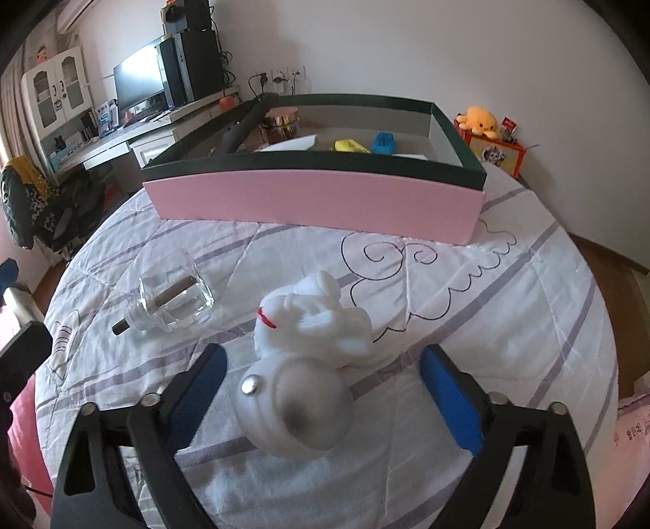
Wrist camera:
(1) Which is nearest the camera out of pixel column 300, row 249 and pixel column 530, row 331?
Solution: pixel column 530, row 331
(2) In terms of depth, which comes first from the camera: pixel column 462, row 109 or pixel column 198, row 193?
Solution: pixel column 198, row 193
(3) depth of pixel column 292, row 488
Solution: 7.3 cm
(4) From the camera, how far is pixel column 375, row 161?
Solution: 14.1 cm
(5) Say the depth of pixel column 407, row 277.
Solution: 14.6 cm
(6) Distance of pixel column 198, row 193 relative to pixel column 530, row 331?
Solution: 25.6 cm
(7) I need the actual distance from pixel column 407, row 277 to pixel column 300, row 249, not the on-screen one.
Solution: 7.1 cm
